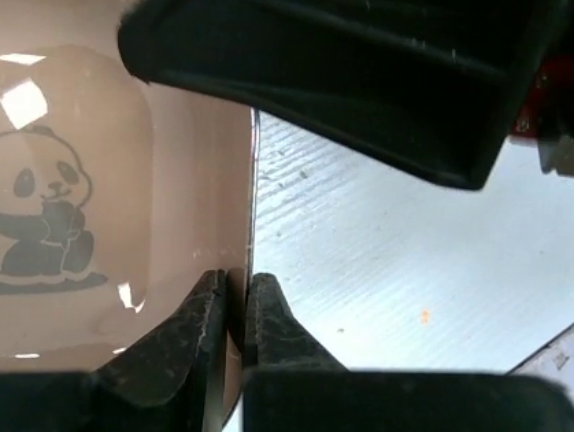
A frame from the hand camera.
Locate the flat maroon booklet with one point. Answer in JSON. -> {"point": null}
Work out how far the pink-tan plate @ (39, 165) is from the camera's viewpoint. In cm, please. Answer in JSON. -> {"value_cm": 16.0}
